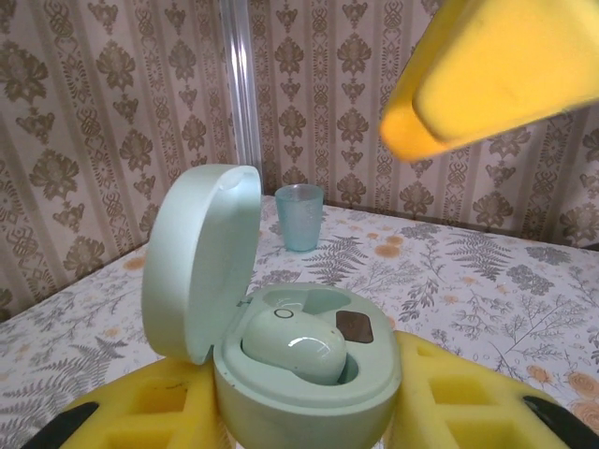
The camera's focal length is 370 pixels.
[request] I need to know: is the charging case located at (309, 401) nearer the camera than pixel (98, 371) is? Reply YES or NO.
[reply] YES
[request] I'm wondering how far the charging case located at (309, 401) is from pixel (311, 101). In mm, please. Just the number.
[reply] 760
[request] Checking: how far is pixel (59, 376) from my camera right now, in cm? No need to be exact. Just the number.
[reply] 39
